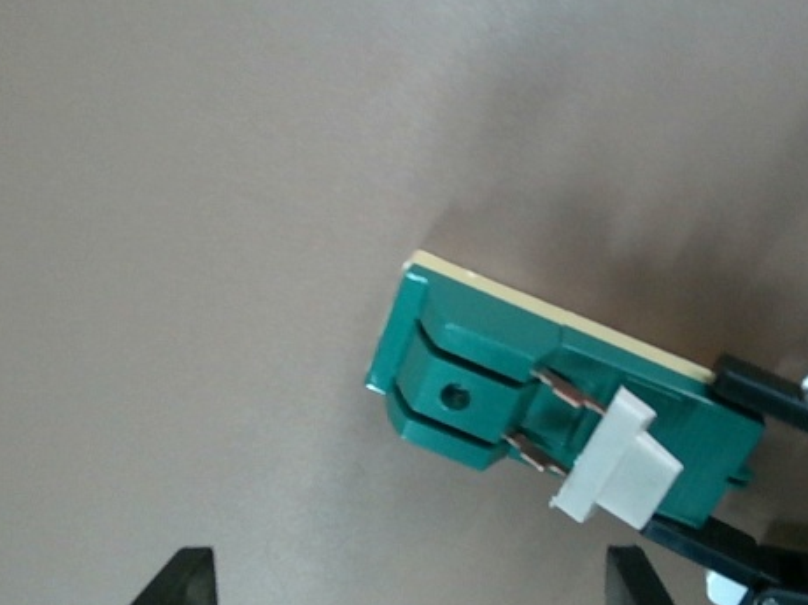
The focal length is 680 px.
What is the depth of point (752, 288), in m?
0.213
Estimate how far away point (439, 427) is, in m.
0.196
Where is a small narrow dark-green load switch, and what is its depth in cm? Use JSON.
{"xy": [489, 372], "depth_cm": 18.9}
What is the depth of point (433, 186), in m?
0.217
